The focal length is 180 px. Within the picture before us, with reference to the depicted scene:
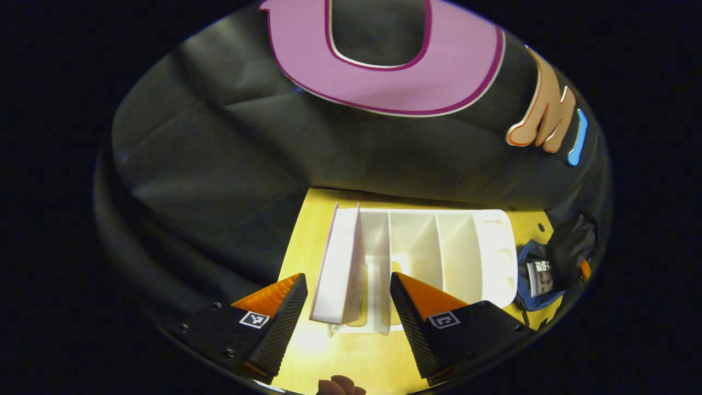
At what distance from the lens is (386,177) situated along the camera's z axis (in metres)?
0.372

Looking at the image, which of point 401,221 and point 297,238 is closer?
point 401,221

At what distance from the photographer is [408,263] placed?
36.6 centimetres

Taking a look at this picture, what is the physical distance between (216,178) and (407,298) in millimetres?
408

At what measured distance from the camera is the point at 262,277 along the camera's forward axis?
0.491 meters

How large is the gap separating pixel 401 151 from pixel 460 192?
0.736 feet

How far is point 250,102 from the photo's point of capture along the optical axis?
0.671 feet

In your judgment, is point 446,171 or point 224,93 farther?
point 446,171

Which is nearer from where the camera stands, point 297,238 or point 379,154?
point 379,154

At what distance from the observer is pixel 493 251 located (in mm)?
229

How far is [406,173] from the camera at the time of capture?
35.0cm

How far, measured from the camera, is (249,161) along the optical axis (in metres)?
0.321

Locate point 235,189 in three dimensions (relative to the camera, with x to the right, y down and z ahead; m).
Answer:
(-0.272, -0.029, 0.353)

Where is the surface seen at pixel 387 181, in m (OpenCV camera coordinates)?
(0.085, -0.049, 0.385)

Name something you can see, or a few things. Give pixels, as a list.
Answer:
- white slotted bookshelf [439, 247]
- yellow wooden table [351, 356]

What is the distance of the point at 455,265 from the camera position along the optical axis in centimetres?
30.4

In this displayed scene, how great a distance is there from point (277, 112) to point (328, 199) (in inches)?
12.56

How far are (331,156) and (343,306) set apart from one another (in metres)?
0.289
